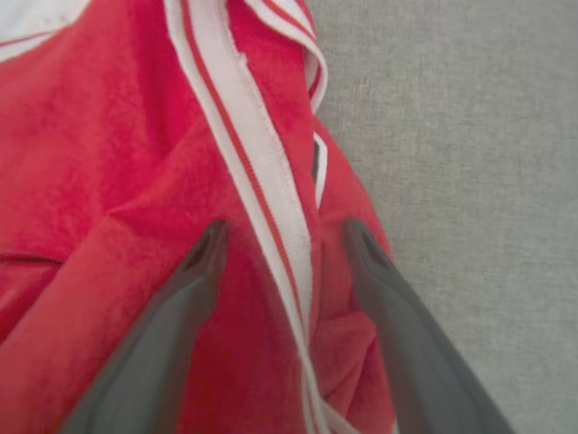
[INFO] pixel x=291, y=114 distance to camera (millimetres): 96
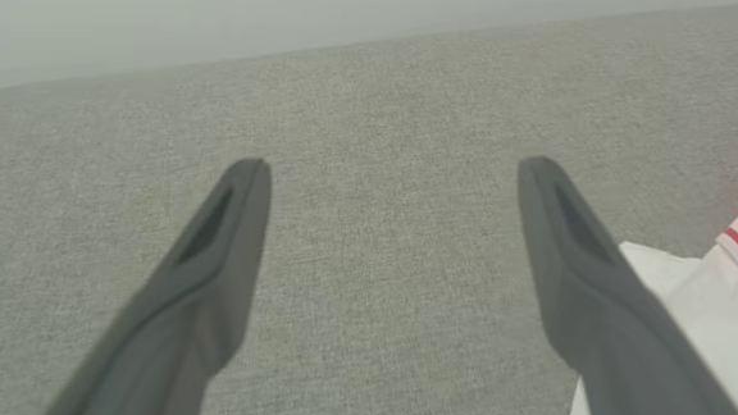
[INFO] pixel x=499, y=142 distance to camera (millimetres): 324
